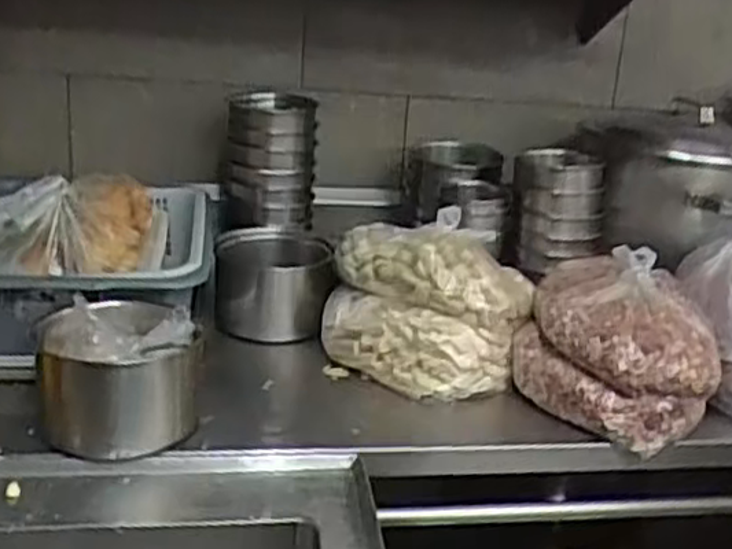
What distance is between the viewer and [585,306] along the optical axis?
3.882 feet

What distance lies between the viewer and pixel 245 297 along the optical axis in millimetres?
1385

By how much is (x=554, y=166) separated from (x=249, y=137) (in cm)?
49.4

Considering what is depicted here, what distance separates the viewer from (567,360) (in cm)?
114.5

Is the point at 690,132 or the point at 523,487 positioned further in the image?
the point at 690,132

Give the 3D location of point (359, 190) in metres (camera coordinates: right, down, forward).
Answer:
(-0.013, -0.164, 1.724)

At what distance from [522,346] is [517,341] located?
0.01 m

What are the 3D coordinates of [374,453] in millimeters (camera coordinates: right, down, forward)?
(10, 218, 1083)

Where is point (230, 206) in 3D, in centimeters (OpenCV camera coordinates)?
(-22.5, -11.3, 148.5)

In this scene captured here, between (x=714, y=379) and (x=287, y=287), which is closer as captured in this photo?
(x=714, y=379)

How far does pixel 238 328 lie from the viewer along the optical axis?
1.46 metres

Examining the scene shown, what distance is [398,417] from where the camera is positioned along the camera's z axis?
122.5cm

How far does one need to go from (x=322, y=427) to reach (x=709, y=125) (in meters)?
0.84

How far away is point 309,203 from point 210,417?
0.53 m

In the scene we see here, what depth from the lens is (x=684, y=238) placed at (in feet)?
4.48

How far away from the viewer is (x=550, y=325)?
46.34 inches

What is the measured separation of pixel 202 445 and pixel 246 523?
0.15 metres

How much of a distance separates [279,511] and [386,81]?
89.8cm

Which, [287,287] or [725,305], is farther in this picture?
[287,287]

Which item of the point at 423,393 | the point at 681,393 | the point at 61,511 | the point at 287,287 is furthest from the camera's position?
the point at 287,287

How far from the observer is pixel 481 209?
4.531 ft

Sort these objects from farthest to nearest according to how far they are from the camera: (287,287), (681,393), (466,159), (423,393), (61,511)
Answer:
(466,159)
(287,287)
(423,393)
(681,393)
(61,511)

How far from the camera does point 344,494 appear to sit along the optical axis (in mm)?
1010
